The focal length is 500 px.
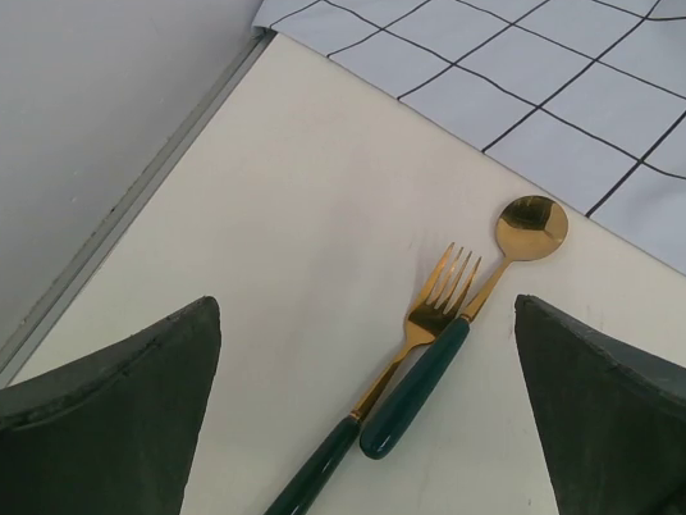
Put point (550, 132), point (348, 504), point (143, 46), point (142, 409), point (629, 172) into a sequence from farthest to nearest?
point (143, 46) > point (550, 132) > point (629, 172) > point (348, 504) > point (142, 409)

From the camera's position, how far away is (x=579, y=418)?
0.337 feet

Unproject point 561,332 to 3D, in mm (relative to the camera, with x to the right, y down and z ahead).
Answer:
(50, 17, 112)

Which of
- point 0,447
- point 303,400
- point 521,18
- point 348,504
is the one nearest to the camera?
point 0,447

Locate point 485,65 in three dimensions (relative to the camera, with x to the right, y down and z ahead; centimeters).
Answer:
(11.7, -15.7, 39.8)

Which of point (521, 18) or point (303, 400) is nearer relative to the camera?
point (303, 400)

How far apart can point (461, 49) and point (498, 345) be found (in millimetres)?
273

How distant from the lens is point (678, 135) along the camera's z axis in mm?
332

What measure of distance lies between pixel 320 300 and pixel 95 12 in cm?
26.1

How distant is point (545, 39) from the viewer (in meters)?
0.413

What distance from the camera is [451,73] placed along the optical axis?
396 mm

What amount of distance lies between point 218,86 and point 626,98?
36.6 centimetres

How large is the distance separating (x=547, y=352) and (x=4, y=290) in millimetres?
352

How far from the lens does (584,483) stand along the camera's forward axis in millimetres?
101

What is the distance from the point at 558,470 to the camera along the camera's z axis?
11.4 cm

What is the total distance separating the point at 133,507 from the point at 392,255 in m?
0.218

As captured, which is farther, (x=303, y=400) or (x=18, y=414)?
(x=303, y=400)

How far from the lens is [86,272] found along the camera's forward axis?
349 mm

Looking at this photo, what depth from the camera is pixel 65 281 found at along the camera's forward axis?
14.75 inches

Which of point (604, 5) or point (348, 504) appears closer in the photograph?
point (348, 504)

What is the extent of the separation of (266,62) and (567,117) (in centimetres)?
25.1

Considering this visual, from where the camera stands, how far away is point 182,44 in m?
0.442

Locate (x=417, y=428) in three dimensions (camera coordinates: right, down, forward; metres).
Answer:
(0.036, 0.082, 0.239)
